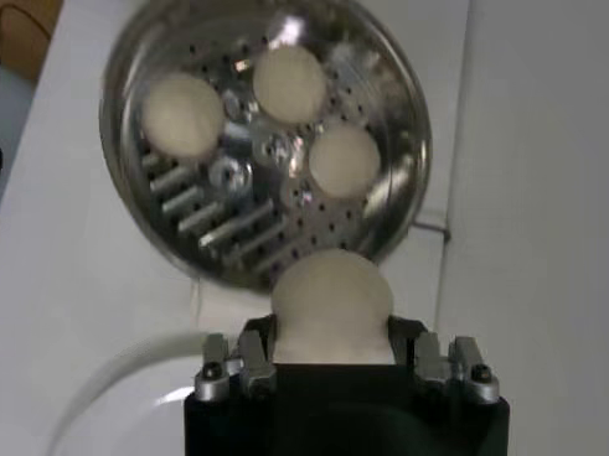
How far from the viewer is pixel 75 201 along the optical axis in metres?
0.498

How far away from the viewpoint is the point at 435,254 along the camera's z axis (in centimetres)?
62.3

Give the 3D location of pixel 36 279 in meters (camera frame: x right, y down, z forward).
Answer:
(-0.312, 0.060, 0.476)

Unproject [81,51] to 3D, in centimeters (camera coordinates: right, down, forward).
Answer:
(-28.6, -22.7, 52.4)

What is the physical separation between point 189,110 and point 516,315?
426 mm

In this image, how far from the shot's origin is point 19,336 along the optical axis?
463 millimetres

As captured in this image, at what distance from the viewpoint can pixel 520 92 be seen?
0.558 metres

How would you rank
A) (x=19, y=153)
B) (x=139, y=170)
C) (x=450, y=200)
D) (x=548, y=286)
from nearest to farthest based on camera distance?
(x=139, y=170) → (x=548, y=286) → (x=19, y=153) → (x=450, y=200)

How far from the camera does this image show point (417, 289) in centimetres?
60.7

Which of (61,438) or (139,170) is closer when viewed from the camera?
(139,170)

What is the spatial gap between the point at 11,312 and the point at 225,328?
0.297 metres

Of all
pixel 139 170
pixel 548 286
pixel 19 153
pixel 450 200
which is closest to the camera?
pixel 139 170

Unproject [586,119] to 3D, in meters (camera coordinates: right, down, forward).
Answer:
(0.318, -0.122, 0.448)

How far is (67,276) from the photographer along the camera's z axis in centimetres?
48.5

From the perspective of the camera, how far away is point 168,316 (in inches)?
19.99

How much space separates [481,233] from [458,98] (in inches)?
9.85

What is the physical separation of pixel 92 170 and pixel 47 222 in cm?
8.0

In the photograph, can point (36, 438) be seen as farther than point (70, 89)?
No

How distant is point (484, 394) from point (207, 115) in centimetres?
32.1

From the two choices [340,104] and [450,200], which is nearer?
[340,104]

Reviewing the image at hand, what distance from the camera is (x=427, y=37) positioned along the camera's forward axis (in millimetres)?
673

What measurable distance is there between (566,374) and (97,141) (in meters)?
0.595

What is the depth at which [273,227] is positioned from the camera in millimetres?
415
